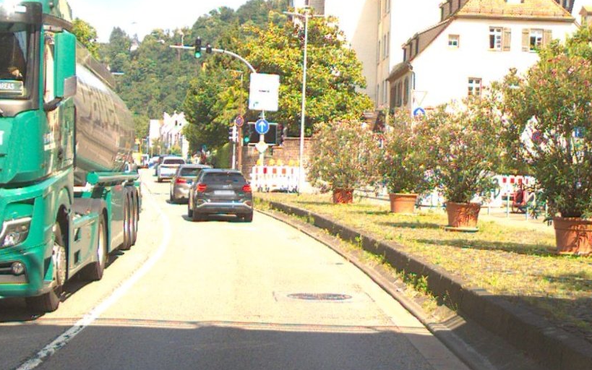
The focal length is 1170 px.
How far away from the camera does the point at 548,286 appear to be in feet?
40.5

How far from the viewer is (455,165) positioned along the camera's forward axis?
1004 inches

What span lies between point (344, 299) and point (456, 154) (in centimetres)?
1091

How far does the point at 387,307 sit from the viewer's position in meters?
13.9

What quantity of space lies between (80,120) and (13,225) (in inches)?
104

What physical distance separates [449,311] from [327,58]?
200ft

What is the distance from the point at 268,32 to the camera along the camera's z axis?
74.2m

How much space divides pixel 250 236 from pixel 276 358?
18.1 m

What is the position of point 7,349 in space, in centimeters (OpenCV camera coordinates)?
(-258, 140, 1051)

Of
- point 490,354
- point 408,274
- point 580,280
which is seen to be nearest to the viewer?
point 490,354

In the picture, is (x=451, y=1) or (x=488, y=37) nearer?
(x=488, y=37)

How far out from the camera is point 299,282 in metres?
17.2

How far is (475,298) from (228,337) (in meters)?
2.60

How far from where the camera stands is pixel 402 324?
12.4 m

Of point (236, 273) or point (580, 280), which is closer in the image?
point (580, 280)

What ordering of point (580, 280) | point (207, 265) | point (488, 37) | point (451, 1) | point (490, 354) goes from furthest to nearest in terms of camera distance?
point (451, 1) → point (488, 37) → point (207, 265) → point (580, 280) → point (490, 354)

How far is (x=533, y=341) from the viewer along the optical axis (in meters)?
9.24

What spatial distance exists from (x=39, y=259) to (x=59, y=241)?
834mm

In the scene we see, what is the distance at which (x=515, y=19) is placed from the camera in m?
70.5

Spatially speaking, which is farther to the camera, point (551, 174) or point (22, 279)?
point (551, 174)

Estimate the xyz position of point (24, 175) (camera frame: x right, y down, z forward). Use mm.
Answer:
(-2806, -93, 12105)

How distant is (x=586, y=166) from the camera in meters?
17.8

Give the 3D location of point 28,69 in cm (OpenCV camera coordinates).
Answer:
(-300, -124, 1316)
